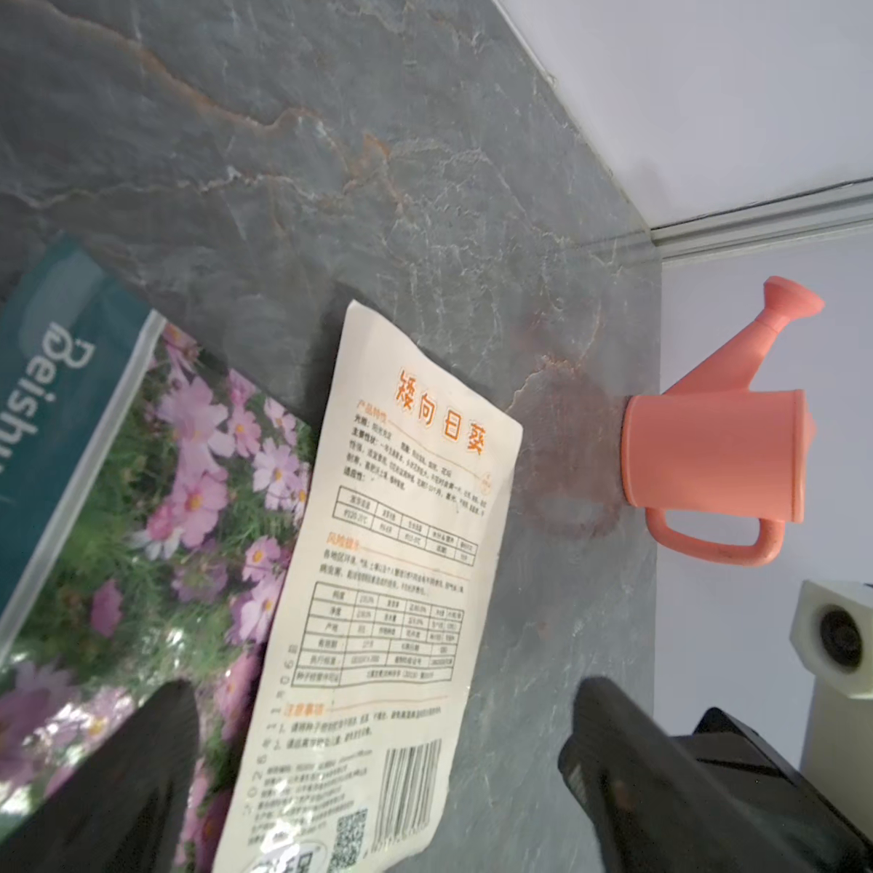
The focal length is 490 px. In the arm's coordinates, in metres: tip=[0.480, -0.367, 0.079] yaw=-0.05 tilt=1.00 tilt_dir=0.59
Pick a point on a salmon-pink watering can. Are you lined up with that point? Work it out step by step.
Salmon-pink watering can: at (716, 441)
Where the gripper would land if lowered vertically: (232, 649)
Offset right in the picture ≈ 0.381 m
Offset up in the picture ≈ 0.057 m
Picture right, in the arm's axes = (cos(yaw), sin(yaw)) = (cos(-0.05), sin(-0.05)) = (0.999, -0.050)
Picture up, in the arm's axes = (-sin(yaw), cos(yaw)) = (0.050, 0.999)
Move = offset right · picture right + offset up · picture up = 0.381 · (0.999, -0.050) + 0.057 · (0.050, 0.999) = (0.383, 0.038) m
Goal = tip + move = (0.480, -0.367) + (0.383, 0.038) = (0.863, -0.329) m
Distance to move = √(0.383² + 0.038²) = 0.385 m
Lined up (within 0.02 m)? 0.385 ≥ 0.02, so no
